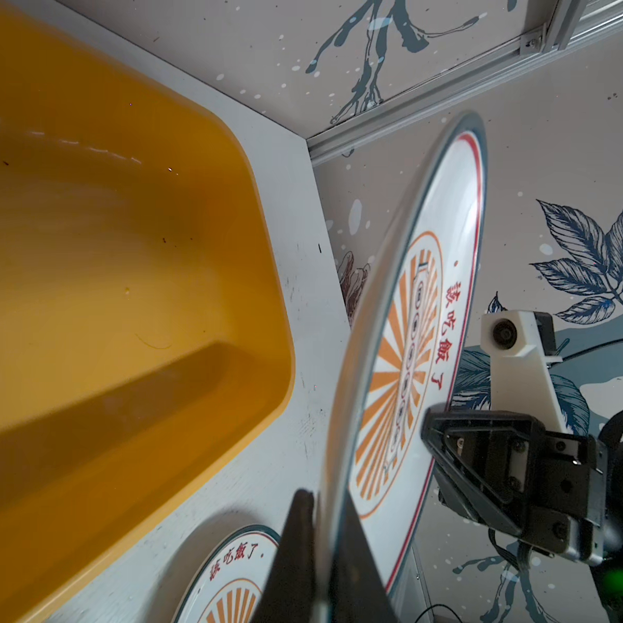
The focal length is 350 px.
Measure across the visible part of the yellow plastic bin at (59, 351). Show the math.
Actual span ≈ 25.0 cm
Edge pixels: (57, 35), (57, 594)
Apparent span = 594 - 35 = 559 px
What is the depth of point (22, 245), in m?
0.210
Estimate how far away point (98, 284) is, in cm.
24.9
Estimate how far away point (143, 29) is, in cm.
33.8
